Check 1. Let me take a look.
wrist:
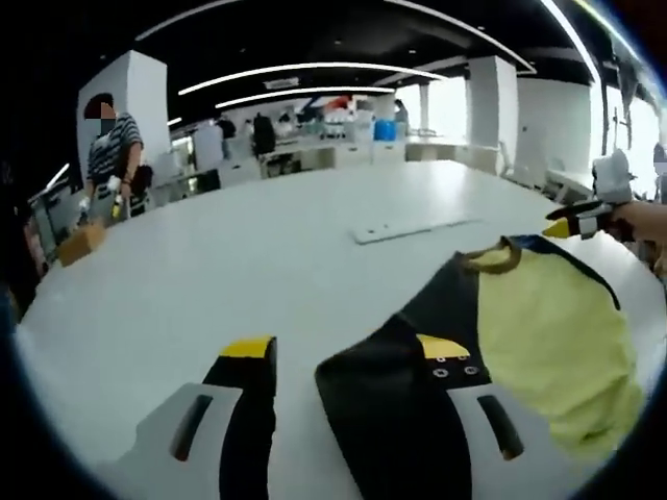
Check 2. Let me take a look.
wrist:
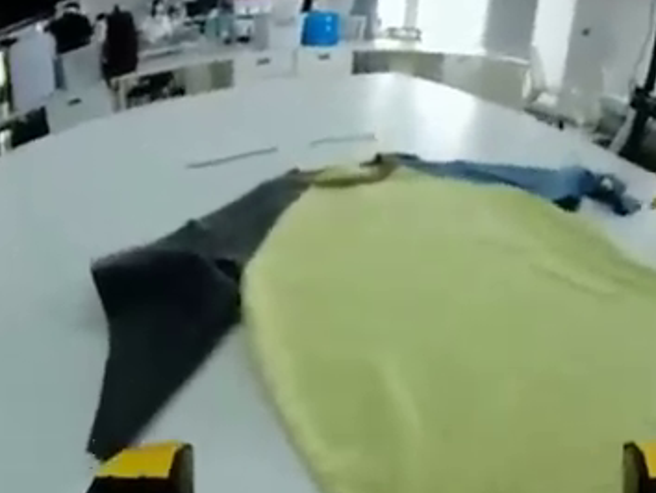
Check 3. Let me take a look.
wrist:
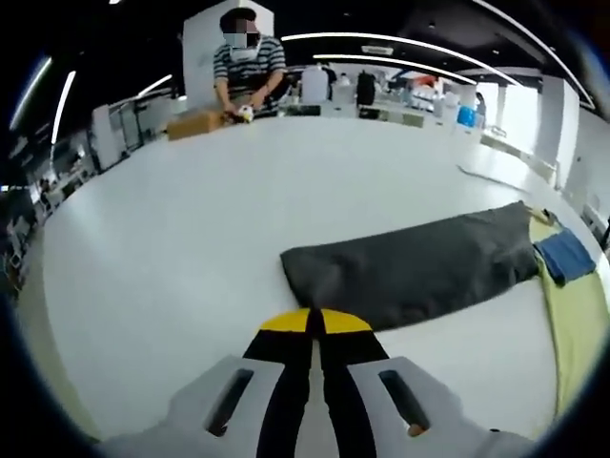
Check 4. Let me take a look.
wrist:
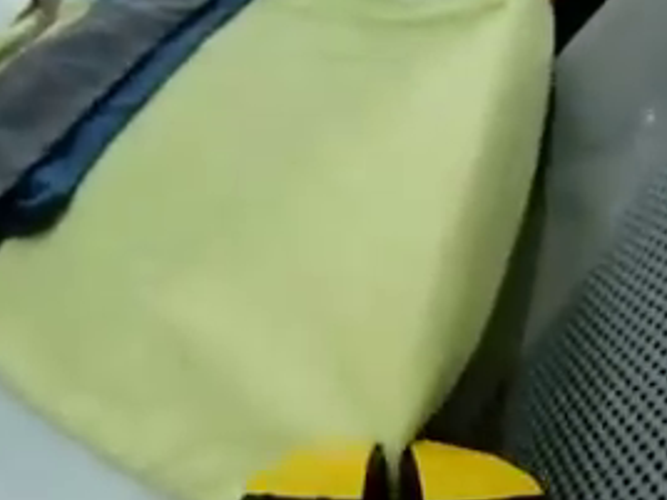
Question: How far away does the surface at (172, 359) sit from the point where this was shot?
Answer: 0.187 metres

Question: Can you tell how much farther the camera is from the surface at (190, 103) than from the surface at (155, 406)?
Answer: 0.098 metres

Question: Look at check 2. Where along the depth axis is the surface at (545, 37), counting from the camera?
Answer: 3.230 metres

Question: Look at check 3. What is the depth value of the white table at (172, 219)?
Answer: 0.262 metres

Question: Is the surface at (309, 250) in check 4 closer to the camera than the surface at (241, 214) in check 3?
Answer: yes

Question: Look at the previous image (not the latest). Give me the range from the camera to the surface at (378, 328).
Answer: 0.138 metres

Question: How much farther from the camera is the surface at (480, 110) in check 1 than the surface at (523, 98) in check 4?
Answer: 2.686 metres

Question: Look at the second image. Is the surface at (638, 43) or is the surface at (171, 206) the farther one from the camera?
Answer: the surface at (638, 43)

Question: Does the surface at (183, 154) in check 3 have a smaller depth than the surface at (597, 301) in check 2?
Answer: no

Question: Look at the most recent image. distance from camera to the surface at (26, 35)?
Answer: 0.324 metres

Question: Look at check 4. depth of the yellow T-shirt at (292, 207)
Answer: 0.231 metres

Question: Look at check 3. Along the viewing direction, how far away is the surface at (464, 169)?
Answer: 0.384 metres

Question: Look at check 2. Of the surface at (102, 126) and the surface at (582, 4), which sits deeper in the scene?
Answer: the surface at (582, 4)

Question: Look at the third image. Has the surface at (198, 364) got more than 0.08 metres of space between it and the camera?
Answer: yes

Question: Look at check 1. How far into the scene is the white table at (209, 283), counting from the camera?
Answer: 0.280 metres

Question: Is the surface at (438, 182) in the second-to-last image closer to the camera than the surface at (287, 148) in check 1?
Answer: yes

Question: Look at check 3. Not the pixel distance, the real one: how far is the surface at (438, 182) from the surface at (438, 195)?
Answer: 0.054 metres

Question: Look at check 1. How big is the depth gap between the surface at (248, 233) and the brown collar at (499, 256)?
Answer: 0.135 metres

